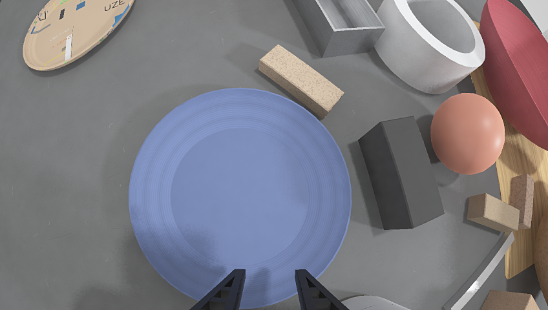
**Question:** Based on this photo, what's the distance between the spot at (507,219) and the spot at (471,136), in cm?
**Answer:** 9.8 cm

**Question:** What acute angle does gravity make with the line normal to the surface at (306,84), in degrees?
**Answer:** 0°

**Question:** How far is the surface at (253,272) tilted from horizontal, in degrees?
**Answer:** 21°

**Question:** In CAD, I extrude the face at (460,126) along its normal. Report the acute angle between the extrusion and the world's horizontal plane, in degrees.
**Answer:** 29°

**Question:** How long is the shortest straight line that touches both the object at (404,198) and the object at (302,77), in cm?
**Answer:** 2.8 cm

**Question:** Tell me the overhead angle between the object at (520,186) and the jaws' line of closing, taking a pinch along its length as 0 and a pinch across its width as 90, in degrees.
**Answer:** 66°

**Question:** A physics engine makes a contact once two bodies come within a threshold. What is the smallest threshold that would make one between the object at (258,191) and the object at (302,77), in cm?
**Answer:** 0.9 cm

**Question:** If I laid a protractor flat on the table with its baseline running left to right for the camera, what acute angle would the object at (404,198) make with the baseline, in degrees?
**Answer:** 76°

